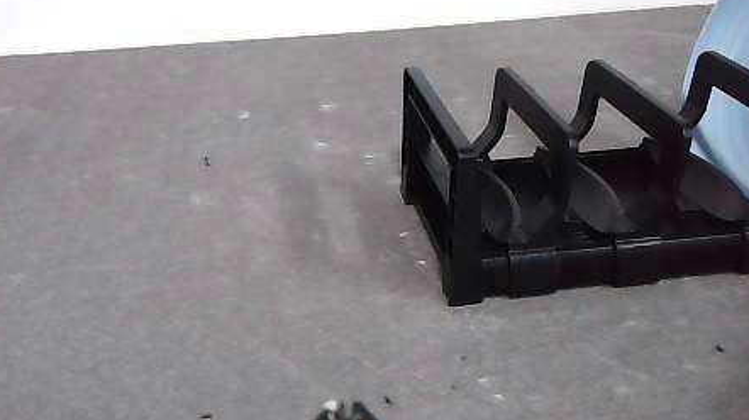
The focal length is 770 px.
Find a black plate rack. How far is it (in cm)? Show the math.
Location: (560, 217)
Opposite edges: (631, 82), (642, 283)
Apparent size = sqrt((642 - 631)^2 + (283 - 82)^2) = 201 px
True size: about 10.2 cm
Distance = focal length * true size / apparent size = 770 * 10.2 / 201 = 39.1 cm
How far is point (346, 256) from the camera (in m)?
0.40
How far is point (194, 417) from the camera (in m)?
0.30
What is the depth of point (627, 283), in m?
0.37
